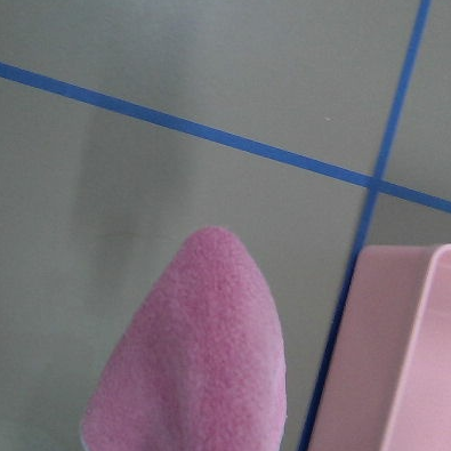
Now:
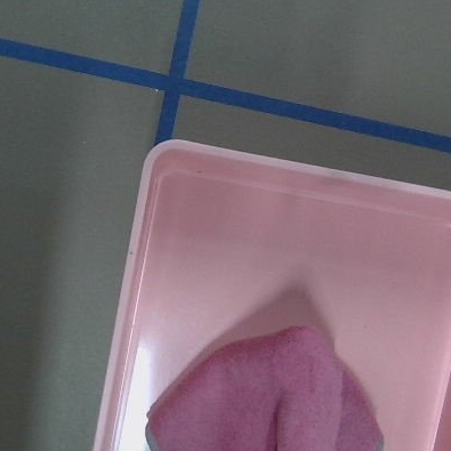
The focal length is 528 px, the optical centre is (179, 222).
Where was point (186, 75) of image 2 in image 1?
[384, 178]
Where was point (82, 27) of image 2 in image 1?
[318, 138]
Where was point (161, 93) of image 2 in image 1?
[366, 189]
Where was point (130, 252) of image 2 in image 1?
[418, 317]
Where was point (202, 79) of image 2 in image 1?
[395, 181]
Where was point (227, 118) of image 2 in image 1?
[409, 209]
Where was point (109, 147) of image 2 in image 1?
[329, 227]
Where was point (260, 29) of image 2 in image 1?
[435, 147]
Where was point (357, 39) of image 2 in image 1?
out of view
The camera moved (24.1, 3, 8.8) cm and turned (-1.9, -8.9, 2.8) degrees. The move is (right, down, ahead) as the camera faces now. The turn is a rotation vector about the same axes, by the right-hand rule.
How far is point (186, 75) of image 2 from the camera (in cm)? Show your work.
In image 1: (384, 178)
Lens distortion: small
Without the rotation = (384, 178) rotated by (1.9, 8.9, -2.8) degrees = (483, 143)
Disparity in x = 483 − 186 = 297 px
Pixels from centre = 483 − 179 = 304 px
Depth = (focal length × move right − pixels from centre × move ahead) ÷ disparity = (528 × 24.1 − 304 × 8.8) ÷ 297 = (12724.8 − 2675.2) ÷ 297 = 10049.6 ÷ 297 = 33.8 cm
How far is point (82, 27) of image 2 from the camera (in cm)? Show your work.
In image 1: (318, 138)
Lens distortion: small
Without the rotation = (318, 138) rotated by (1.9, 8.9, -2.8) degrees = (406, 106)
Disparity in x = 406 − 82 = 324 px
Pixels from centre = 406 − 179 = 227 px
Depth = (focal length × move right − pixels from centre × move ahead) ÷ disparity = (528 × 24.1 − 227 × 8.8) ÷ 324 = (12724.8 − 1997.6) ÷ 324 = 10727.2 ÷ 324 = 33.1 cm
